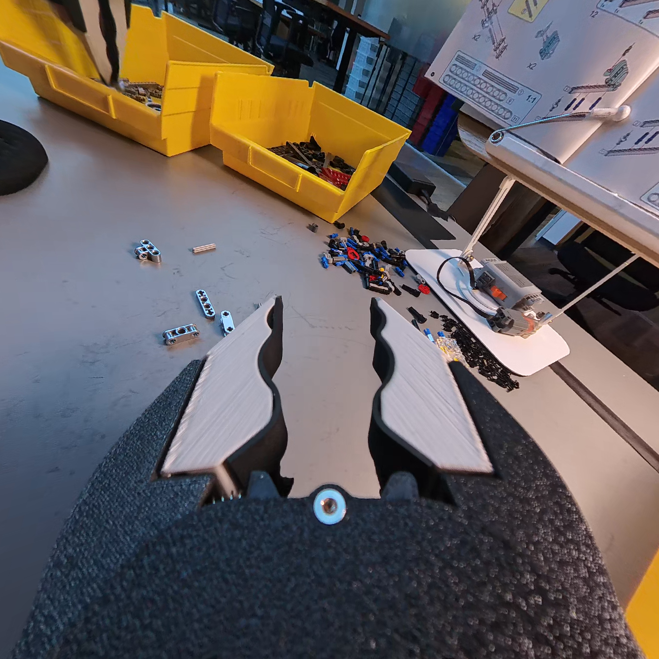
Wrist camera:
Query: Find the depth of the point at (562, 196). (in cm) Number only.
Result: 26.4
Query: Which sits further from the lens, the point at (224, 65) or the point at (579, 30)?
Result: point at (224, 65)
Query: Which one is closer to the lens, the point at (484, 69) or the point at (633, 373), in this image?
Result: point at (484, 69)
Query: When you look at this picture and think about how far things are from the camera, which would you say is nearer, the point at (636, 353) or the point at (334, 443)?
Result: point at (334, 443)
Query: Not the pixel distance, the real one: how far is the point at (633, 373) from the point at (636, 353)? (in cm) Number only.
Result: 253.8
